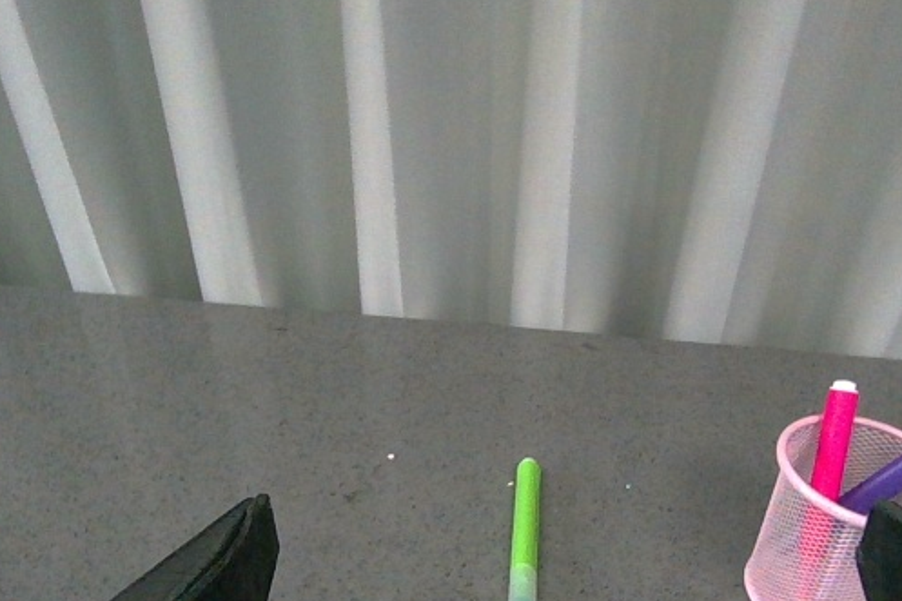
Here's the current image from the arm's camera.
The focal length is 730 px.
from the fingertips, is the cup at (x=823, y=561) under 10 cm away
True or false?
false

